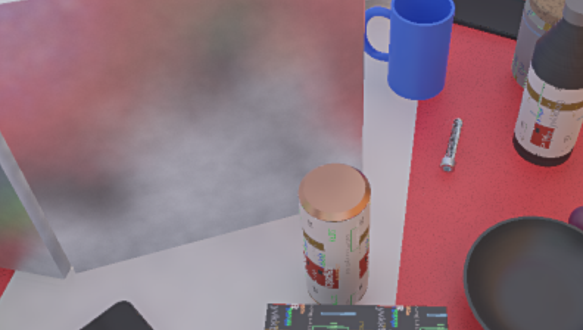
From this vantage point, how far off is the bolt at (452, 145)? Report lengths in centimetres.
68.8 cm.
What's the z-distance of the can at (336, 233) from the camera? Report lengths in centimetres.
50.7 cm.
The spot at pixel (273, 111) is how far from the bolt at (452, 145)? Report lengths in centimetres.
22.5 cm.
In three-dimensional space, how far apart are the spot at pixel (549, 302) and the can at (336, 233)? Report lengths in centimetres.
21.1 cm.
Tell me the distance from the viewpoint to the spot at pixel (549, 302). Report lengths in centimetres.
58.1 cm.
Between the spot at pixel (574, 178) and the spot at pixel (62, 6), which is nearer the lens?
The spot at pixel (62, 6).
